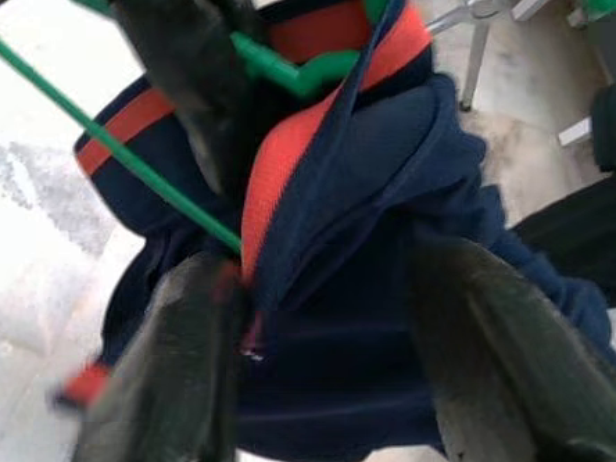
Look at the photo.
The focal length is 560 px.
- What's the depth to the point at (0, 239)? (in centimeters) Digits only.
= 80.8
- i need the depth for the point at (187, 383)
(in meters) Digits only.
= 0.060
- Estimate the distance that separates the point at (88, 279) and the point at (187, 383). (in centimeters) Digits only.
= 85.0
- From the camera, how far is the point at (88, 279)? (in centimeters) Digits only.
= 84.2
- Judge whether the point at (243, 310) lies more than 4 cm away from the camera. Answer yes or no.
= yes
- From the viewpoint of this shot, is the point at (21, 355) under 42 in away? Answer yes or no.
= yes
